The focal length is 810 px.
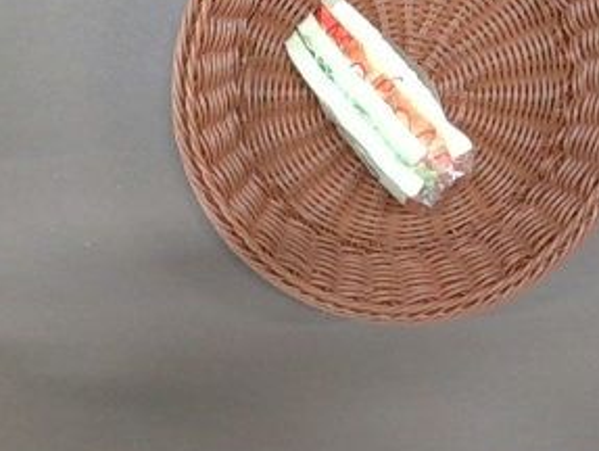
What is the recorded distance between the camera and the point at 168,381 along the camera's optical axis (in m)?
0.611

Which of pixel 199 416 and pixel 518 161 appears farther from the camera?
pixel 199 416

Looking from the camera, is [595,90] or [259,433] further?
[259,433]

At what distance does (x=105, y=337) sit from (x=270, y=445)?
0.153m

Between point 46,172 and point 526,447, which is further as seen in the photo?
point 526,447

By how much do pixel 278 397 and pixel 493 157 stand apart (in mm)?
237

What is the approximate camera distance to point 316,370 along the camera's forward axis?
60.8 centimetres

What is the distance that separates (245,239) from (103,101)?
14.2 cm

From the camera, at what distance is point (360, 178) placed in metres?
0.569

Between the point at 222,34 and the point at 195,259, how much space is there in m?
0.161

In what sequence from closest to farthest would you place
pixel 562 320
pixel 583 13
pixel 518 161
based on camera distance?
pixel 583 13, pixel 518 161, pixel 562 320

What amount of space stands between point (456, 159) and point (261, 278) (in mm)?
199

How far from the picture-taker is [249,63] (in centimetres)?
55.2

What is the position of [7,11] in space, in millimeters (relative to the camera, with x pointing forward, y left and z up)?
(557, 196, 142)

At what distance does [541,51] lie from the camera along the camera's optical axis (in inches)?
21.48

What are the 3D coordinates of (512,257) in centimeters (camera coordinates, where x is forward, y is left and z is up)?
(54.4, -14.2, -2.3)

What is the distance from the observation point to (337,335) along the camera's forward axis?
1.975 feet

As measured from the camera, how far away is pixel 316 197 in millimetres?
571

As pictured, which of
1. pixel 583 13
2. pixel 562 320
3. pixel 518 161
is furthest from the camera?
pixel 562 320

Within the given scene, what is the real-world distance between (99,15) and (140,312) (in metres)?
0.209

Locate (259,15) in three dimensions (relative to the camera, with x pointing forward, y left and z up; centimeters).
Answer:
(54.4, 2.6, 13.5)

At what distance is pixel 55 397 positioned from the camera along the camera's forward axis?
24.20 inches

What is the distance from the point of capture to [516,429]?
2.022ft
